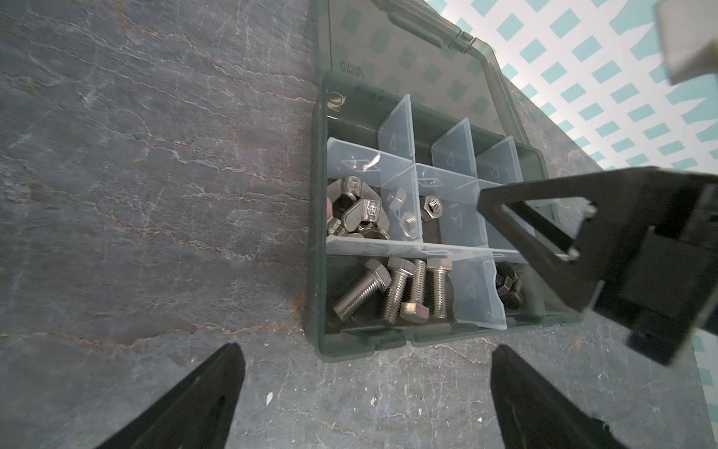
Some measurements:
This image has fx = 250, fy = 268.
1. Could you estimate how far the screws located at (400, 289) is from the camera?
213 millimeters.
2. Which one is closer to the lens, pixel (338, 390) or pixel (298, 84), in this image?
Pixel (338, 390).
3. How far off is pixel (310, 100) from whoever took this picture?
244 millimeters.
